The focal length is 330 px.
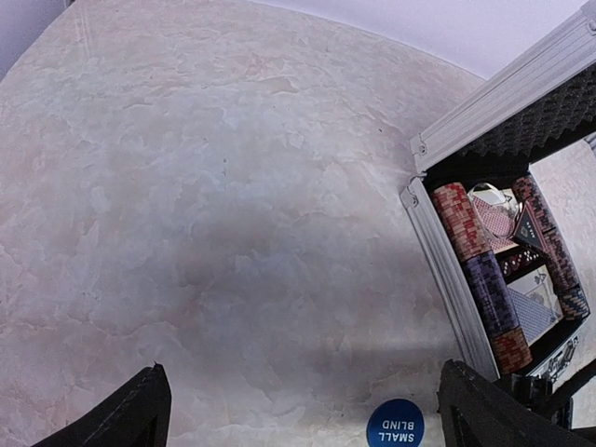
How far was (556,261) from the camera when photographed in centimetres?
28.3

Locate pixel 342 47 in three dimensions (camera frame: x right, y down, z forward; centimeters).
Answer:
(5.8, -24.0, 40.1)

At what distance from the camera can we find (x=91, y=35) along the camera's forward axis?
301 millimetres

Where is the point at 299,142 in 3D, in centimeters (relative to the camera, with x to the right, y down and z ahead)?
(0.0, -7.5, 29.9)

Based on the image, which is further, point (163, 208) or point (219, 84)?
point (219, 84)

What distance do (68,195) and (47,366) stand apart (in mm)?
132

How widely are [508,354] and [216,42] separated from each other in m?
0.434

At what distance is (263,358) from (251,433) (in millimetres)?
52

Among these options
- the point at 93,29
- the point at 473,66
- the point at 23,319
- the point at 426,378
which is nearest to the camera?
the point at 23,319

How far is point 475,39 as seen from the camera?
0.453m

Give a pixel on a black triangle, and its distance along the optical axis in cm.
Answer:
[531,228], 29.6 cm

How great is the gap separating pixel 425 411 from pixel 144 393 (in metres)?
0.220

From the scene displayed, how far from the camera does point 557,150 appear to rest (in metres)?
0.300

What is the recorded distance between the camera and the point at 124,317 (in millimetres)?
193

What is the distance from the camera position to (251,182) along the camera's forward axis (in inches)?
10.46

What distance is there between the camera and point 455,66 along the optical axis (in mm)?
481

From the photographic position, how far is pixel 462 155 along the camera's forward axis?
0.953 ft

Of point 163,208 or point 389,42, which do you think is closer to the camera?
point 163,208
